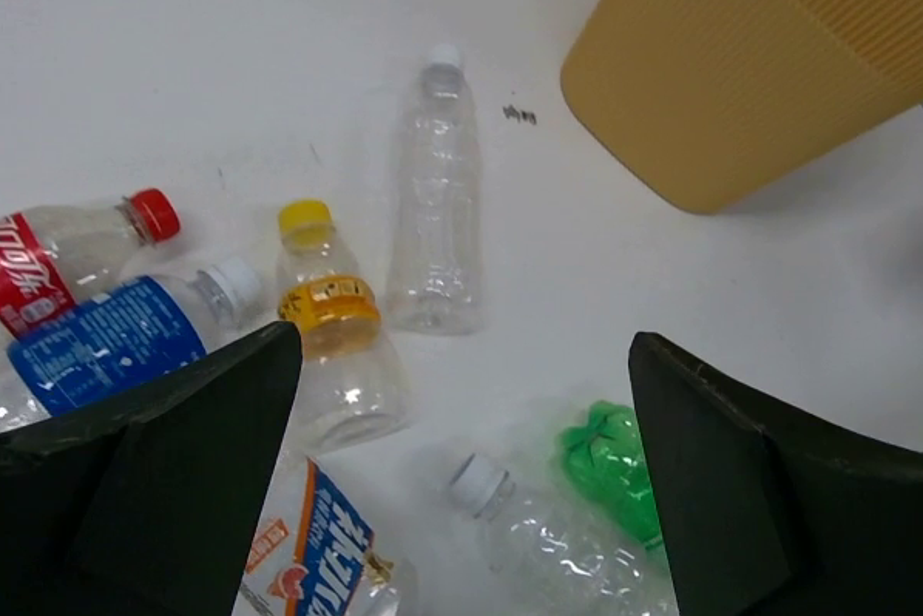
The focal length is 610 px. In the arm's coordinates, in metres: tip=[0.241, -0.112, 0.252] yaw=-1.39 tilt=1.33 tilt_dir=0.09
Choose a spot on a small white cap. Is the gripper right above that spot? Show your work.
Small white cap: at (477, 480)
Spot straight below the gripper: (332, 460)
Offset right in the image ≈ 0.078 m
Offset up in the image ≈ -0.011 m
Image right, in the arm's axes = (cos(yaw), sin(yaw)) = (cos(-1.39), sin(-1.39)) = (0.180, -0.984)
Image up, in the arm's axes = (-sin(yaw), cos(yaw)) = (0.984, 0.180)
Move = offset right × image right + offset up × image up = 0.078 × (0.180, -0.984) + (-0.011) × (0.984, 0.180) = (0.003, -0.079) m
Goal = tip + move = (0.241, -0.112) + (0.003, -0.079) = (0.244, -0.191) m
Length of the move = √(0.003² + (-0.079)²) = 0.079 m
Lined up (within 0.02 m)? 0.079 ≥ 0.02, so no
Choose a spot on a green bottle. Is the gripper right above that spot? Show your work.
Green bottle: at (601, 454)
Spot straight below the gripper: (332, 460)
Offset right in the image ≈ 0.149 m
Offset up in the image ≈ 0.005 m
Image right, in the arm's axes = (cos(yaw), sin(yaw)) = (cos(-1.39), sin(-1.39)) = (0.180, -0.984)
Image up, in the arm's axes = (-sin(yaw), cos(yaw)) = (0.984, 0.180)
Move = offset right × image right + offset up × image up = 0.149 × (0.180, -0.984) + 0.005 × (0.984, 0.180) = (0.032, -0.146) m
Goal = tip + move = (0.241, -0.112) + (0.032, -0.146) = (0.273, -0.258) m
Length of the move = √(0.032² + (-0.146)²) = 0.149 m
Lined up (within 0.02 m)? 0.149 ≥ 0.02, so no
